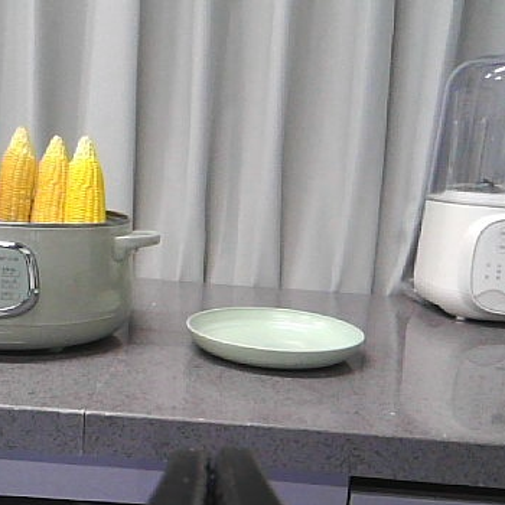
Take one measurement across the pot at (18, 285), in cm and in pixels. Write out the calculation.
Real size ≈ 12.2 cm
Opposite edges: (15, 348), (22, 223)
Size in pixels = sqrt((22 - 15)^2 + (348 - 223)^2) = 125 px
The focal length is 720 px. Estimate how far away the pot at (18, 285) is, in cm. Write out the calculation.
Distance from the camera = focal length * real size / size in pixels = 720 * 12.2 / 125 = 70.3 cm
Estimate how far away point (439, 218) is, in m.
1.046
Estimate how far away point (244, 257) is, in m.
1.211
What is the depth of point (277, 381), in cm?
70.4
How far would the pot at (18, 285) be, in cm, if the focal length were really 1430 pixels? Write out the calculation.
Distance from the camera = focal length * real size / size in pixels = 1430 * 12.2 / 125 = 139.6 cm
